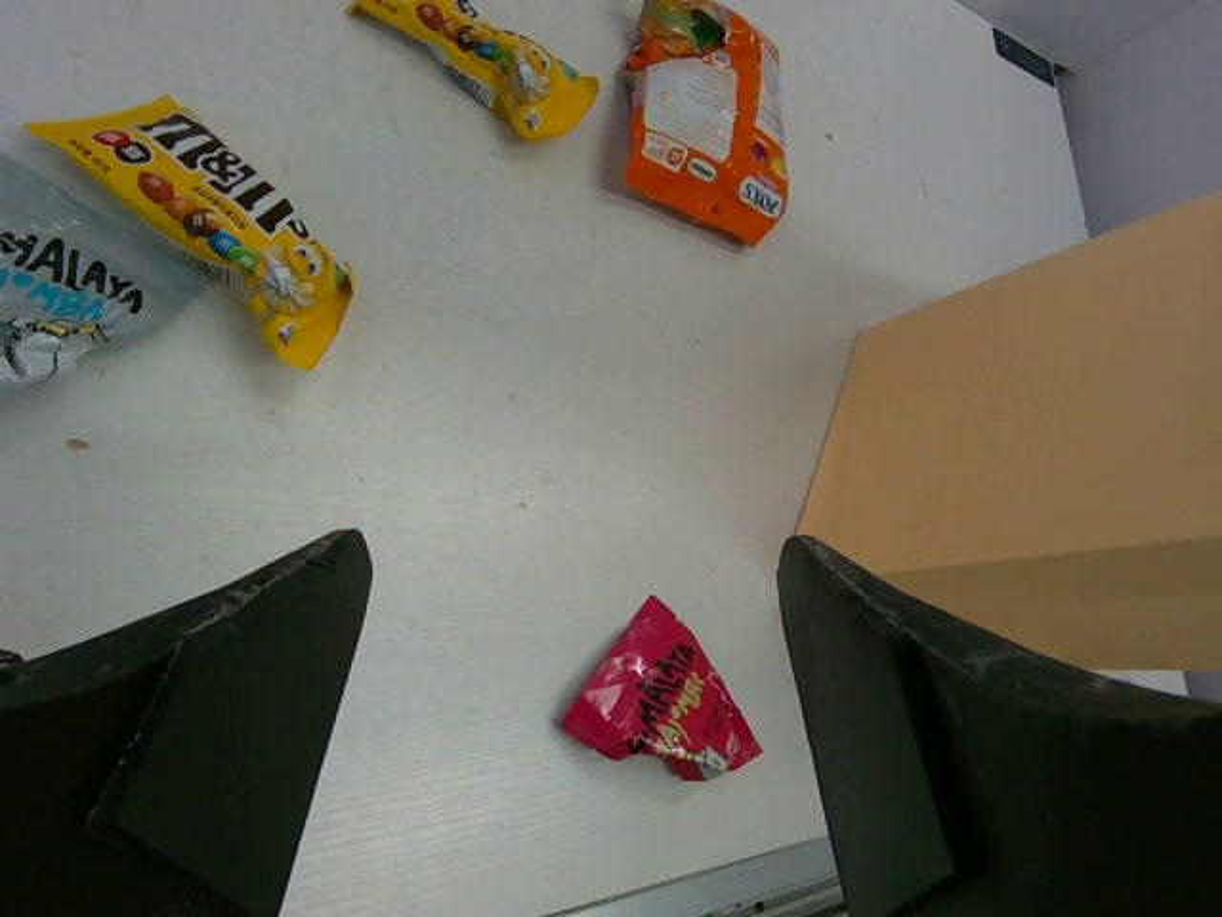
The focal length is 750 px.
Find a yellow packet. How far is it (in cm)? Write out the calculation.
Position in the image: (172, 170)
Opposite edges: (103, 114), (339, 327)
Span in pixels = sqrt((339 - 103)^2 + (327 - 114)^2) = 318 px
True span: about 12.3 cm
Distance = focal length * true span / span in pixels = 750 * 12.3 / 318 = 29.0 cm
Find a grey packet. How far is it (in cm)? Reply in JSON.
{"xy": [90, 277], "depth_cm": 29.0}
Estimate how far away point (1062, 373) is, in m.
0.36
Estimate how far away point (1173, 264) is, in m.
0.34
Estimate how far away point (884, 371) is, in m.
0.48
